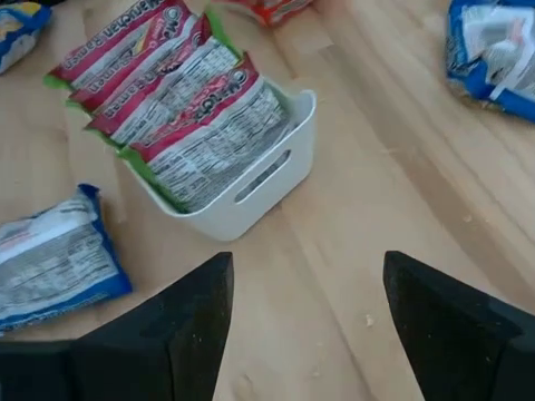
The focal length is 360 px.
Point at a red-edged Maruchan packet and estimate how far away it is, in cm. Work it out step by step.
Pixel: (201, 150)
Edges: (154, 186), (273, 91)
Size in pixels = √((273 - 154)² + (186 - 91)²) = 152 px
Actual size ≈ 12.0 cm
Distance = focal length · actual size / size in pixels = 360 · 12.0 / 152 = 28.4 cm
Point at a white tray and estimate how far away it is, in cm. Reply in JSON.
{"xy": [233, 212], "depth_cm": 27.4}
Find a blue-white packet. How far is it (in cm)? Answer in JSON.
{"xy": [45, 271], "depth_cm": 29.5}
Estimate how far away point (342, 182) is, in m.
0.324
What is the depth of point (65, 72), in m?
0.292
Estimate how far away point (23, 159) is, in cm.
40.1
